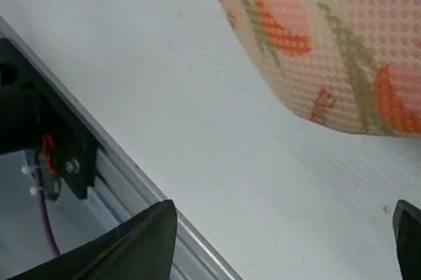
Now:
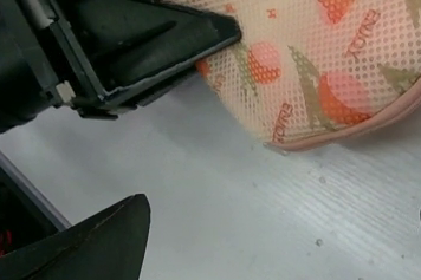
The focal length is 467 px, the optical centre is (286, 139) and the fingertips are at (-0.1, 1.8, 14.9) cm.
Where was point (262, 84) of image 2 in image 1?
[286, 54]
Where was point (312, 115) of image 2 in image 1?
[366, 117]
